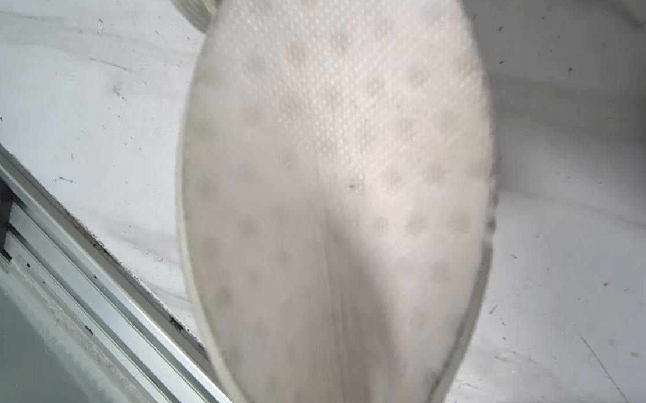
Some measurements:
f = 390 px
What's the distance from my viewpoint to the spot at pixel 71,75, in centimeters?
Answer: 28.0 centimeters
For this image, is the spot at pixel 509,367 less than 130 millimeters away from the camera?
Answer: Nope
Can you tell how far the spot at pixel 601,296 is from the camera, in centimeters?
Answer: 16.2 centimeters
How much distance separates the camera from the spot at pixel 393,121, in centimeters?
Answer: 8.1 centimeters
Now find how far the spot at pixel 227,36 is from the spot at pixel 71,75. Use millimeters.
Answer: 260 millimeters
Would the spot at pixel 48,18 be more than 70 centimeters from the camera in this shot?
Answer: Nope
